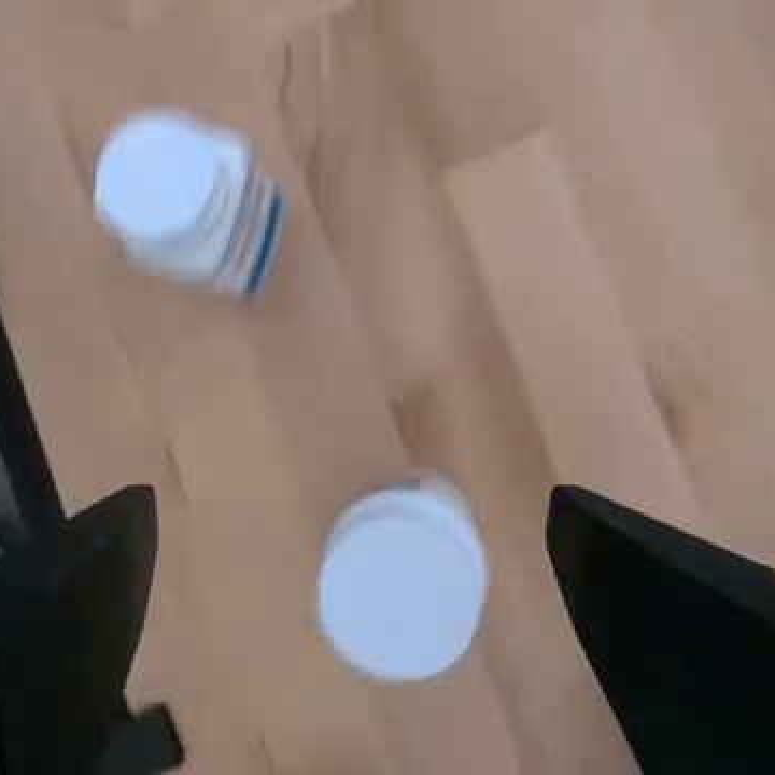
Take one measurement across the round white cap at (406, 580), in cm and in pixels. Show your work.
True span ≈ 4.5 cm
Endpoints: (317, 580), (487, 580)
Span in pixels = 487 - 317 = 170 px
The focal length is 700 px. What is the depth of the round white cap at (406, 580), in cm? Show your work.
Depth = focal length * true span / span in pixels = 700 * 4.5 / 170 = 18.5 cm
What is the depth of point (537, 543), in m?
0.27
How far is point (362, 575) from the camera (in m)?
0.18
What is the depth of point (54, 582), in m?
0.07
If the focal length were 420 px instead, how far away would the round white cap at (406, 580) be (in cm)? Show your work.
Depth = focal length * true span / span in pixels = 420 * 4.5 / 170 = 11.1 cm
